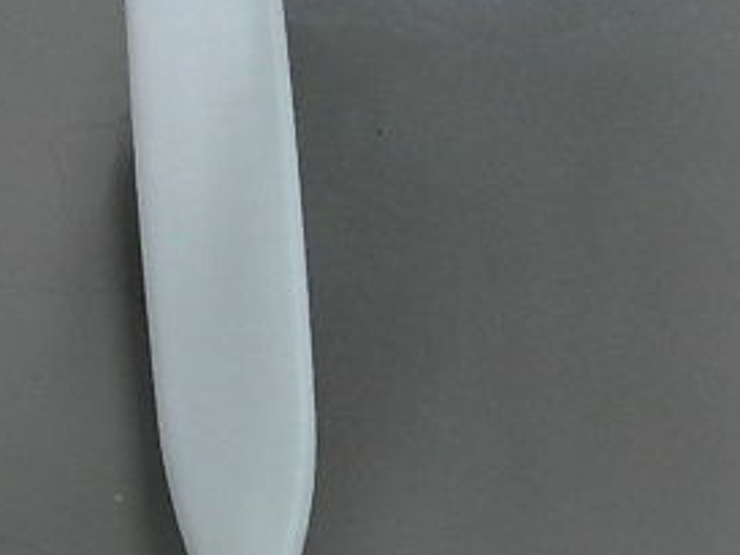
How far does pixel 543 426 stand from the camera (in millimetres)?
328

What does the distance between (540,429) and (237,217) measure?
98 millimetres

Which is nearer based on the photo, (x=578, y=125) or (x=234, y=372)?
(x=234, y=372)

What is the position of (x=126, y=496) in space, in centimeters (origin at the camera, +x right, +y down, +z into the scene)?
(-6.3, 5.7, 31.9)

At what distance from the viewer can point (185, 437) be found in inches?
11.53

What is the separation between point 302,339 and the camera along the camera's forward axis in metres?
0.301

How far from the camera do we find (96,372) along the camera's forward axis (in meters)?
0.319

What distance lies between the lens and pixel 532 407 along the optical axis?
1.075 ft

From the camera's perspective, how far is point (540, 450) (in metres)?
0.328

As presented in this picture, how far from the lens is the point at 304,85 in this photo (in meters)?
0.324

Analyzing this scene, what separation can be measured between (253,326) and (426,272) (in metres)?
0.054

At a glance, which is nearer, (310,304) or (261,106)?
(261,106)

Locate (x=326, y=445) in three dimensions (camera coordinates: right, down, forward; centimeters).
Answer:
(-1.1, 4.4, 32.4)

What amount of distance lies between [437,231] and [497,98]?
0.121 ft

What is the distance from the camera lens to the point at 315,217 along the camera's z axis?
324 mm

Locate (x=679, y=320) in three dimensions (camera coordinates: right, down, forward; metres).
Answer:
(0.079, 0.012, 0.331)

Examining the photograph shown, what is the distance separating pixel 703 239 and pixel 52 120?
0.169 m

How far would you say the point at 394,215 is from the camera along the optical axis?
32.6cm

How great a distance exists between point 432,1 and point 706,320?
0.353 feet

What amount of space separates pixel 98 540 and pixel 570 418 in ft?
0.415

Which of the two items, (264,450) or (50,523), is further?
(50,523)
